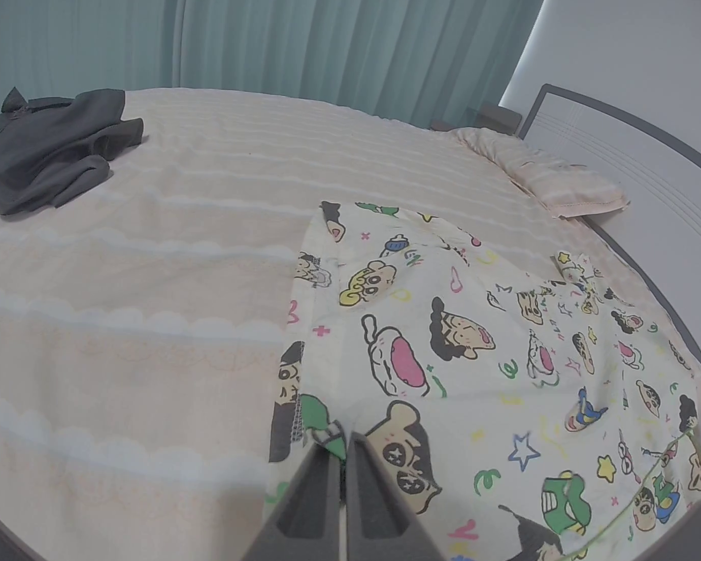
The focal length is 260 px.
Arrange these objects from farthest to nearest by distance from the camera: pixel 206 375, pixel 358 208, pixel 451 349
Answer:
pixel 358 208 > pixel 451 349 > pixel 206 375

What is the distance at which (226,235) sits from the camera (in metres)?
0.21

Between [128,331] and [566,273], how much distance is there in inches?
20.05

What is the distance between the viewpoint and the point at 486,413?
0.412ft

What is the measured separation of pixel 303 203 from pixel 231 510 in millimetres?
268

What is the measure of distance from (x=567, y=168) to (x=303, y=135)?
85.2 cm

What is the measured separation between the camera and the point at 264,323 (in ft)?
0.51

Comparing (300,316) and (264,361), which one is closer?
(264,361)

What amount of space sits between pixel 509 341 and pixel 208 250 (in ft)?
0.78

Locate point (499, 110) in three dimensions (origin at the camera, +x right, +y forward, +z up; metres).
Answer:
(0.834, 1.219, 0.960)

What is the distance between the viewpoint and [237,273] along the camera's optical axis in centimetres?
17.9

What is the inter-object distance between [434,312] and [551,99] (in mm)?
1431

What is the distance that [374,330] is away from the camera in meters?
0.15

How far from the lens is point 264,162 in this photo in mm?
342

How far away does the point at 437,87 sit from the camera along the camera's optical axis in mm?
1233

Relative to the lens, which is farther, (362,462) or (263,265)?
(263,265)

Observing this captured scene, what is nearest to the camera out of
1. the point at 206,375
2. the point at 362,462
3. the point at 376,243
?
the point at 362,462

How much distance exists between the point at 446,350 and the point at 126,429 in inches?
7.02

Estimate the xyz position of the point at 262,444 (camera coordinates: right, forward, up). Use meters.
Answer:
(-0.041, 0.106, -0.077)

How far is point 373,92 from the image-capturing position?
119.2cm

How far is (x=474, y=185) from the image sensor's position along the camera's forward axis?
0.55m

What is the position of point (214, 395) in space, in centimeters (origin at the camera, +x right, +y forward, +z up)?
(-6.9, 11.6, -5.8)

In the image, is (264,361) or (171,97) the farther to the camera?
(171,97)
